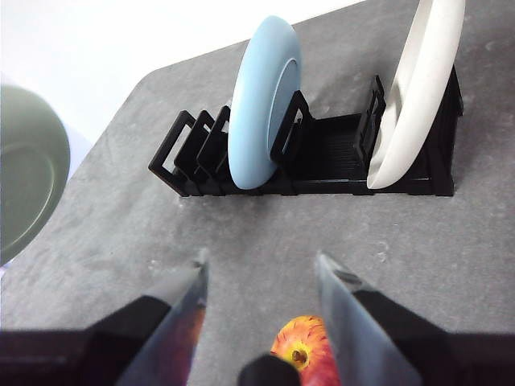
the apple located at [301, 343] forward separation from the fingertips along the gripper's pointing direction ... 4.2 in
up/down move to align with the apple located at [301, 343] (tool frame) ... down: 5.6 in
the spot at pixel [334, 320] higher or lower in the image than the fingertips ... lower
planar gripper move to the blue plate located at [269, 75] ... right: 0.2 in, up: 2.0 in
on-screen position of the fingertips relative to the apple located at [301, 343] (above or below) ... above
